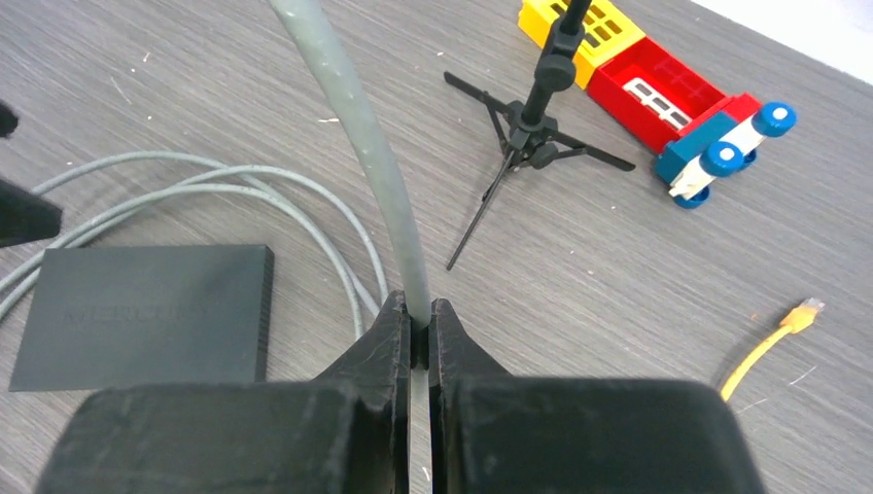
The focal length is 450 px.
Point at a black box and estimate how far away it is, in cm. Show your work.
Location: (149, 314)
Edges: (28, 320), (269, 313)
Span in pixels = √((269 - 28)² + (320 - 313)²) = 241 px
Real span ≈ 16.0 cm
Depth = focal length · real span / span in pixels = 450 · 16.0 / 241 = 29.9 cm
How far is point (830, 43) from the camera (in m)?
0.442
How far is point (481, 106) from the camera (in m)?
0.406
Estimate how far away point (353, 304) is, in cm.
33.5
